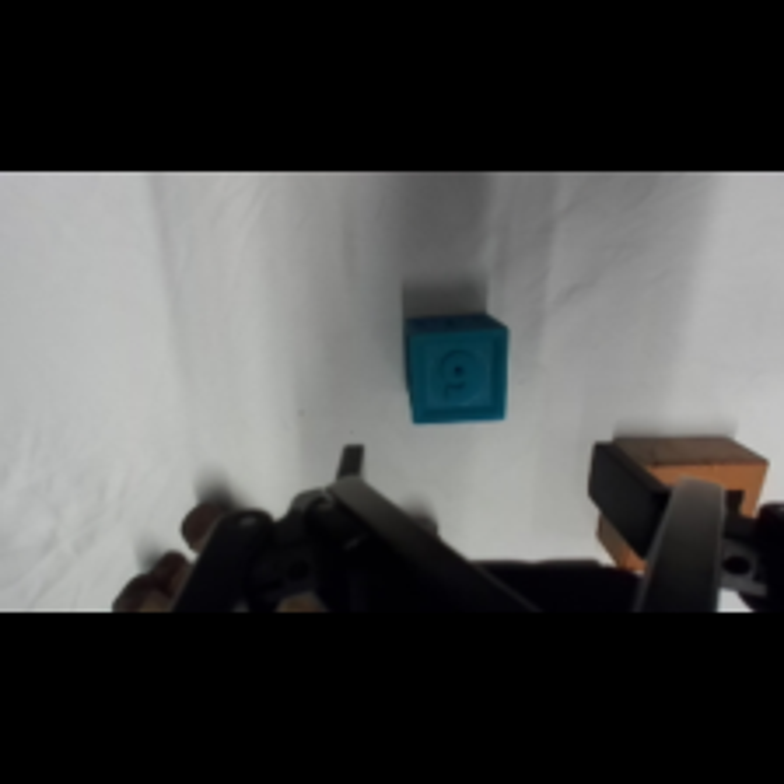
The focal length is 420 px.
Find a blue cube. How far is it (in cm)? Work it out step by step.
Position in the image: (456, 365)
Edges: (407, 369), (505, 369)
Apparent size = 505 − 407 = 98 px
Physical size ≈ 5.7 cm
Depth = focal length × physical size / apparent size = 420 × 5.7 / 98 = 24.4 cm
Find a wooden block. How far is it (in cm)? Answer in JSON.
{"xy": [729, 463], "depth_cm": 27.6}
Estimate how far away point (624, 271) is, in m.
0.275
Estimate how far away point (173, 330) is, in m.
0.286
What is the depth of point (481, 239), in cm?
27.0
